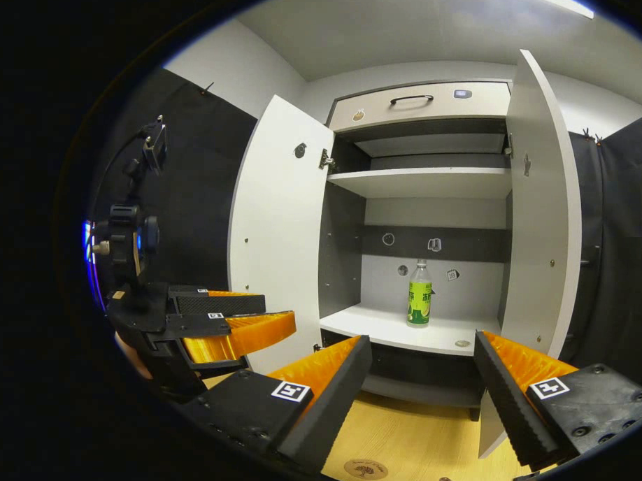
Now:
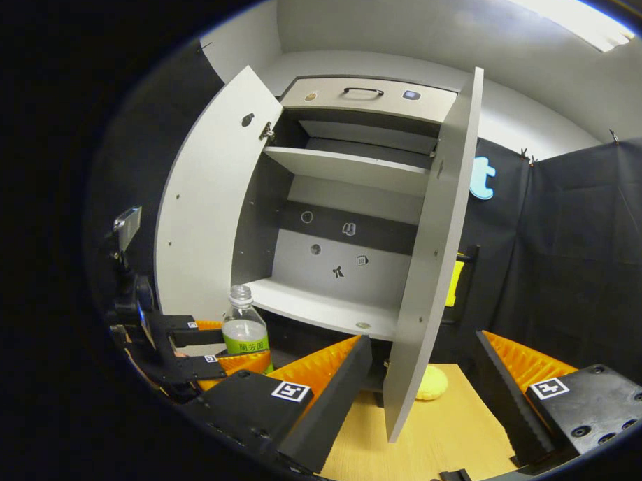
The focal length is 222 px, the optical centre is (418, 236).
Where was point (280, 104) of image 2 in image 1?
[329, 129]
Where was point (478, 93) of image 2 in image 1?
[539, 72]
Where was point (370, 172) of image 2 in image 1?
[446, 182]
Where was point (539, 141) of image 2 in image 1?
[596, 119]
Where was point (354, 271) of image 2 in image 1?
[447, 287]
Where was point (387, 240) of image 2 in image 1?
[477, 250]
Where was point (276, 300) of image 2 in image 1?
[367, 326]
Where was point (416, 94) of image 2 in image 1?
[467, 92]
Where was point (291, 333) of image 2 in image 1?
[385, 355]
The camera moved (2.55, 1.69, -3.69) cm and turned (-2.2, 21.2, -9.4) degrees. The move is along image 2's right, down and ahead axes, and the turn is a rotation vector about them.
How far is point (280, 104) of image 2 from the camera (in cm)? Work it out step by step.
Match in image 1: (329, 129)
Lens distortion: too large to triangulate
Estimated depth ≈ 42.3 cm
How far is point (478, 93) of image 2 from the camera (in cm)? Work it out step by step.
Match in image 1: (539, 72)
Lens distortion: too large to triangulate
Estimated depth ≈ 24.8 cm
